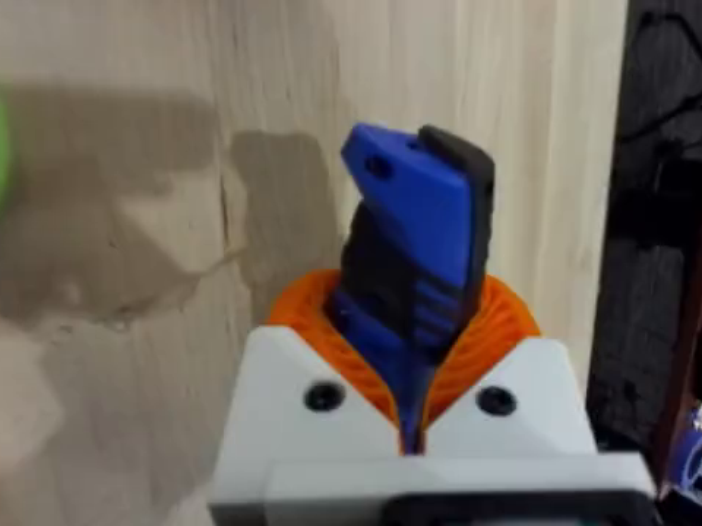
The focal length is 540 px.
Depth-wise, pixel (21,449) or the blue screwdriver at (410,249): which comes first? The blue screwdriver at (410,249) is the nearer one.
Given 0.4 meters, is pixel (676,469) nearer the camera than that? No
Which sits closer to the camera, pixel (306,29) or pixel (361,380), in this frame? Pixel (361,380), I think.
